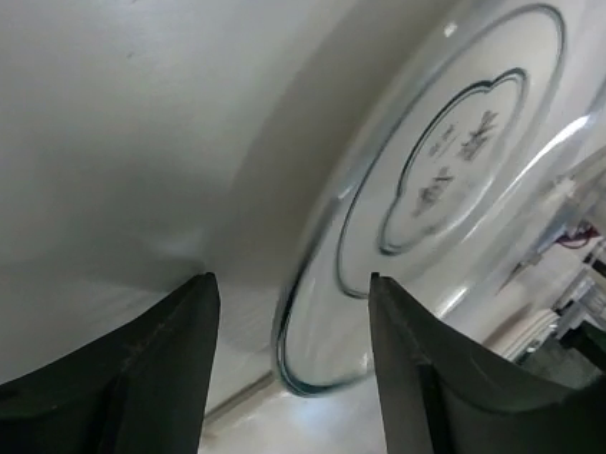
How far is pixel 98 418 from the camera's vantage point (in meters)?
0.069

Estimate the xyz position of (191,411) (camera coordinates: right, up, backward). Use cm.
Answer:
(-2.3, -3.8, -11.7)

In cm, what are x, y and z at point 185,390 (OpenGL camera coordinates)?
(-2.3, -3.2, -11.3)

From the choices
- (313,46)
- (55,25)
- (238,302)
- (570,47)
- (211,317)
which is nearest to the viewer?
(55,25)

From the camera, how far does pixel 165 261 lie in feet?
0.433

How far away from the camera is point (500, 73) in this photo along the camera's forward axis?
0.176 m

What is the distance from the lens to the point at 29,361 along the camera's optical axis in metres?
0.123

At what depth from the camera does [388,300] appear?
0.117m

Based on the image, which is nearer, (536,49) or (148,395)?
(148,395)

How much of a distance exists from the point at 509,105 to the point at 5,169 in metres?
0.169

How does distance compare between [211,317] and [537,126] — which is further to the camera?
[537,126]

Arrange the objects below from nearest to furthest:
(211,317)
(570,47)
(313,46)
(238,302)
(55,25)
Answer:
(55,25), (313,46), (211,317), (238,302), (570,47)

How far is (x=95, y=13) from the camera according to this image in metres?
0.081

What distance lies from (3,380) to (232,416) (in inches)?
4.38

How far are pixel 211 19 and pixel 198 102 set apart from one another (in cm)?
1.6

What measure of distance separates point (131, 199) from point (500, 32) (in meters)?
0.112

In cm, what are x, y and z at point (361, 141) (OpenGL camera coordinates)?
(1.6, 2.3, -14.8)

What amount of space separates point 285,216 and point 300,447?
0.238 m

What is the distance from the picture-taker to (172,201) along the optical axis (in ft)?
0.391

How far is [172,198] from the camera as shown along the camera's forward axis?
0.118 metres

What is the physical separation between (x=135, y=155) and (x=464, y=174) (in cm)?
14.4

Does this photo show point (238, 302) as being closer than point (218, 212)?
No

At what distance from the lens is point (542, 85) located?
21.1cm
